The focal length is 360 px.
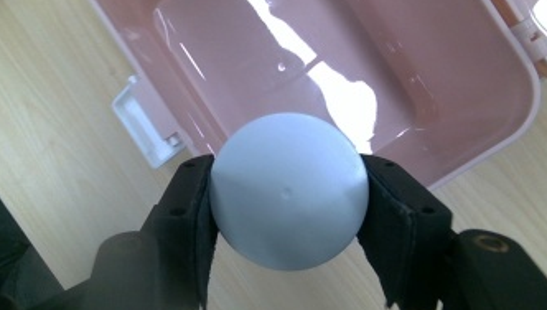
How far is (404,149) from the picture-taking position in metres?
0.29

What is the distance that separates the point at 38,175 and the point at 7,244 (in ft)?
0.57

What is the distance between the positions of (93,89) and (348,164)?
0.924 ft

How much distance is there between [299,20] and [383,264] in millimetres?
250

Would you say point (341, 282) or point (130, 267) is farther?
point (341, 282)

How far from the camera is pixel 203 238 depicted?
7.7 centimetres

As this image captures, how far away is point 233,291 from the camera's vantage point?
308 millimetres

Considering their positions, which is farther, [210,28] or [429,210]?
[210,28]

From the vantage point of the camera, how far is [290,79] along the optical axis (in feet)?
0.97

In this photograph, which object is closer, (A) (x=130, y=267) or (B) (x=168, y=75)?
(A) (x=130, y=267)

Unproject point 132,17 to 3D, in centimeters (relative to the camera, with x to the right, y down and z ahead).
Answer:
(-10.3, -10.0, 25.7)

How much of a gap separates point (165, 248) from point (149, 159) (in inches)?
5.54

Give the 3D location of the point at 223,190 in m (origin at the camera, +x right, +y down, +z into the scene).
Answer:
(-0.012, 0.008, 0.082)

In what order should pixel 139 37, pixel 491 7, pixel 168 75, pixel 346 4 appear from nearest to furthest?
1. pixel 491 7
2. pixel 139 37
3. pixel 168 75
4. pixel 346 4

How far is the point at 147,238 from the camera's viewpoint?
0.220 feet

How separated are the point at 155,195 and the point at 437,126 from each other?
0.23 metres

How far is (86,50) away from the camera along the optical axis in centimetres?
29.6

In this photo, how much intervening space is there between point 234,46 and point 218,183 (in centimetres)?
23.3

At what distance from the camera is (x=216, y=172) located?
0.08 m

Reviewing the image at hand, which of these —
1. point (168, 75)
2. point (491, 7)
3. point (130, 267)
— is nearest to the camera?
point (130, 267)

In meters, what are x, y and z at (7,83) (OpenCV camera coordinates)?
(-0.231, -0.062, 0.297)

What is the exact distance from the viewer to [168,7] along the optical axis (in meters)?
0.29

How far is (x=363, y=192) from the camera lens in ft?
0.27
